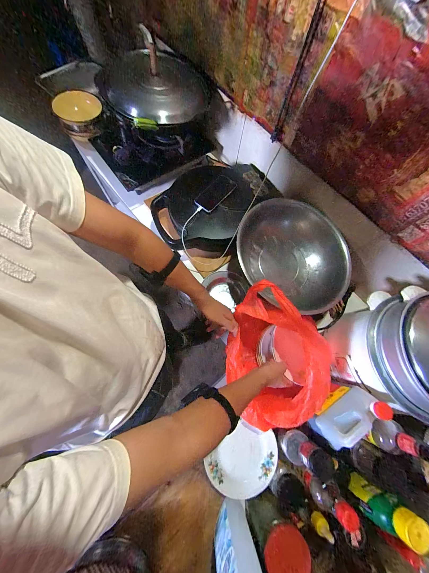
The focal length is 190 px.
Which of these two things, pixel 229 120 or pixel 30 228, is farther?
pixel 229 120

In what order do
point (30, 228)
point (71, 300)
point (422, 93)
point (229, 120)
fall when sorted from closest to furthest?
point (30, 228), point (71, 300), point (422, 93), point (229, 120)

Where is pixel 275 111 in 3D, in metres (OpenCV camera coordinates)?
(0.189, -0.542, 0.599)

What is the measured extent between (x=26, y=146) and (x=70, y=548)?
40.5 cm

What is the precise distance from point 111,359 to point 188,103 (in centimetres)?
102.7

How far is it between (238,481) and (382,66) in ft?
3.267

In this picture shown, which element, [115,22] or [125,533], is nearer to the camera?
[125,533]

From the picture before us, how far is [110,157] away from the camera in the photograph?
2.451 ft

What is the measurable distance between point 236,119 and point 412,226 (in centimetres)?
67.3

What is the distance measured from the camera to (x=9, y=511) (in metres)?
0.146

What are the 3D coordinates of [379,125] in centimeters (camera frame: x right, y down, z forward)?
(38.2, -37.3, 44.7)

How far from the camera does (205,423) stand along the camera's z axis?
1.053 ft

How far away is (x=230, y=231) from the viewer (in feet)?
2.193

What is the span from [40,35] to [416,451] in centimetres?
195.7

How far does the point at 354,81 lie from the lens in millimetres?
431

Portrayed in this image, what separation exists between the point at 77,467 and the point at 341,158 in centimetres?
82.2

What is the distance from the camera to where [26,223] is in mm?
213

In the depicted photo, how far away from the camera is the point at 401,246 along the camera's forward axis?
55.1cm

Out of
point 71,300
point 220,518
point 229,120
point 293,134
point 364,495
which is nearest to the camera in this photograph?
point 71,300

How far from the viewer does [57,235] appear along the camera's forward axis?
25.1 centimetres

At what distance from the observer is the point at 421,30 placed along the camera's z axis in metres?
0.334

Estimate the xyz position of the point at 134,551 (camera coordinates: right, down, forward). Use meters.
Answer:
(-0.191, 0.631, 0.460)

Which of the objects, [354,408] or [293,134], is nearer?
[354,408]
